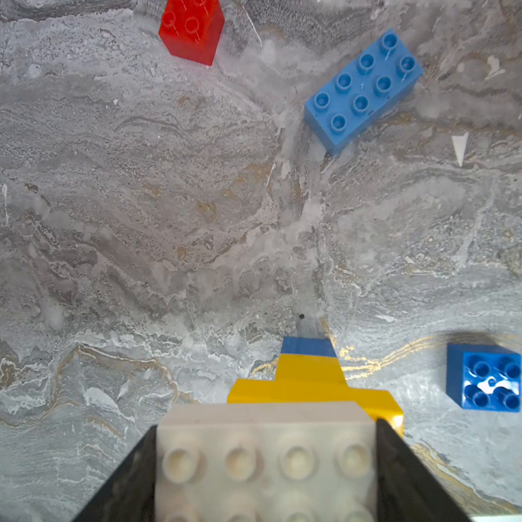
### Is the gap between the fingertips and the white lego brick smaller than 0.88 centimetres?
no

